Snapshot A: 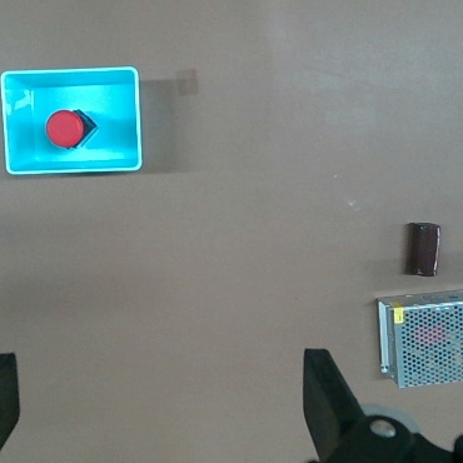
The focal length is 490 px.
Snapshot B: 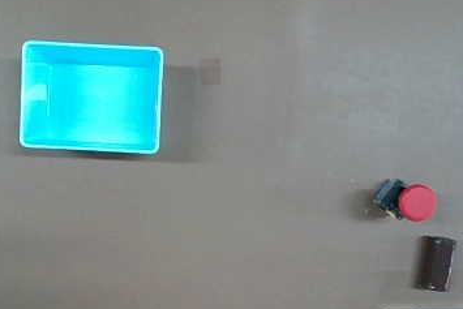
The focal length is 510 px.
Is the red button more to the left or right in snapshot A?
left

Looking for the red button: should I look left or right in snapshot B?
right

